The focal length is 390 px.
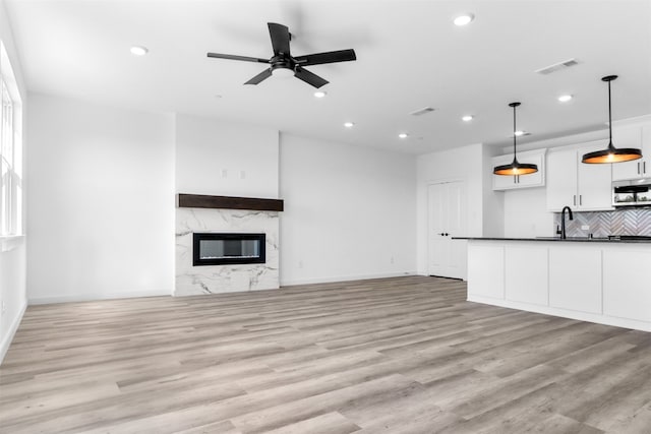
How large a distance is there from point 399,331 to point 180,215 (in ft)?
12.9

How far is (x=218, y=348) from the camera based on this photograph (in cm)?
338

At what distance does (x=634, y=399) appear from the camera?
236 cm

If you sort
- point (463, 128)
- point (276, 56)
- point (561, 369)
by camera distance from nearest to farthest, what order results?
1. point (561, 369)
2. point (276, 56)
3. point (463, 128)

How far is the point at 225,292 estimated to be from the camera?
6473 mm

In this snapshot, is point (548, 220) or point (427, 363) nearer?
point (427, 363)

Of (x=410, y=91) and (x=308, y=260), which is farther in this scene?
(x=308, y=260)

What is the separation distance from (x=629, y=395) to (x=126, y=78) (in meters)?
5.61

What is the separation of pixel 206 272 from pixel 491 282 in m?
4.31

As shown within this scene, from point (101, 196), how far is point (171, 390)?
4313 mm

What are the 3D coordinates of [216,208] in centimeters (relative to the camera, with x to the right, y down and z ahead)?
(-177, -13, 639)

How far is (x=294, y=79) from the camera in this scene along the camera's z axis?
4734 millimetres

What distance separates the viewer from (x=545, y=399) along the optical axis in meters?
2.36

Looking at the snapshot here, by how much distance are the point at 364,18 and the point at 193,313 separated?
377cm

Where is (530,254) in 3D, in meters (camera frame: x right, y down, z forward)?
(2.64, 0.49, 5.08)

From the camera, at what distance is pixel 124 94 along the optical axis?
531cm

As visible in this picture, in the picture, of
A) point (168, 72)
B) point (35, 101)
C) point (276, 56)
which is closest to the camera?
point (276, 56)

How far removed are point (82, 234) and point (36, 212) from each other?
621 mm

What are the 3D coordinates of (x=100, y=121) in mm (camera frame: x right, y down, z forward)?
(-3341, -1418, 5848)

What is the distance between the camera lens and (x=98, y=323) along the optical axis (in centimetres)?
427

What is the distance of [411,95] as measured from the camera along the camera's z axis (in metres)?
5.28

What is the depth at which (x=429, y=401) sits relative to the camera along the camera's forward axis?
232 cm

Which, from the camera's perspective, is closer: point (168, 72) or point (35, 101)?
point (168, 72)
